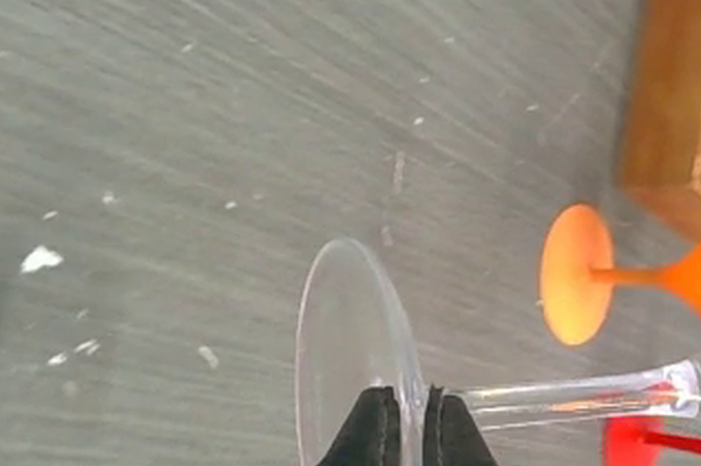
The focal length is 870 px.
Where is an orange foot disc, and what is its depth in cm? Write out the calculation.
Pixel: (578, 241)
Endpoints: (576, 204), (576, 345)
Size in the image = 345 − 204 = 141 px
Real size ≈ 7.6 cm
Depth = focal length × real size ÷ size in the image = 870 × 7.6 ÷ 141 = 46.9 cm
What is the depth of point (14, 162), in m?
0.231
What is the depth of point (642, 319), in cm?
53.3
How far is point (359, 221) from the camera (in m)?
0.336
